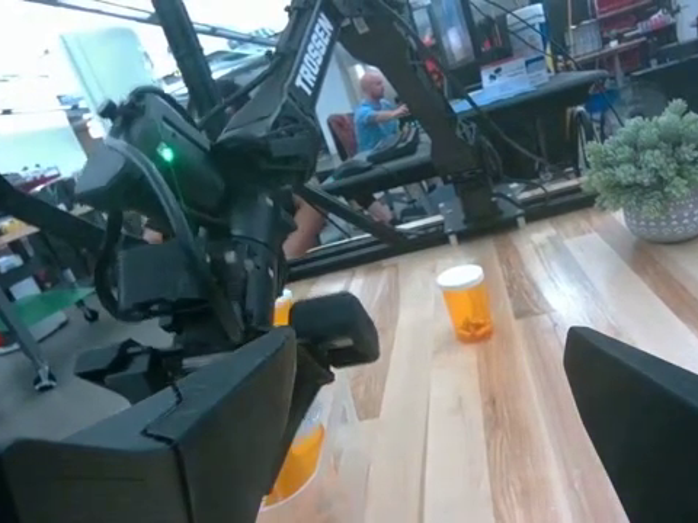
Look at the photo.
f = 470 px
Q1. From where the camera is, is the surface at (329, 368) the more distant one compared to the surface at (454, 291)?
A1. No

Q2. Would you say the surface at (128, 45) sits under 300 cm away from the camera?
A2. No

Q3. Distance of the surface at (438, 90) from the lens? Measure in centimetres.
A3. 60.2 cm

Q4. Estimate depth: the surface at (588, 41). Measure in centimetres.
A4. 420.9 cm

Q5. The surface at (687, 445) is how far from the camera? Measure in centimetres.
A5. 6.5 cm

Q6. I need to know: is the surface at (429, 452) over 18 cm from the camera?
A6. Yes

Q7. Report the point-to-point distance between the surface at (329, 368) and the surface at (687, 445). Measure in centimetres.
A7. 23.8 cm

